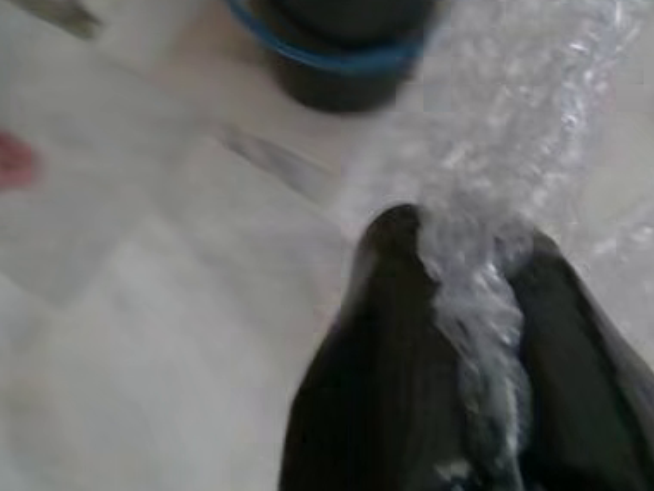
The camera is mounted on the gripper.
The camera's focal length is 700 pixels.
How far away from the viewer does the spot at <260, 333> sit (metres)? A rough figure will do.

0.83 metres from the camera.

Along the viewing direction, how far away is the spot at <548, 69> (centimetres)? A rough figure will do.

10 centimetres from the camera.

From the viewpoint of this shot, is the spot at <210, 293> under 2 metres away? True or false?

True

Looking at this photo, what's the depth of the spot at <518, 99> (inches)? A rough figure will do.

Estimated at 4 inches.

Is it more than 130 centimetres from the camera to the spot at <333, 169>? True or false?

False

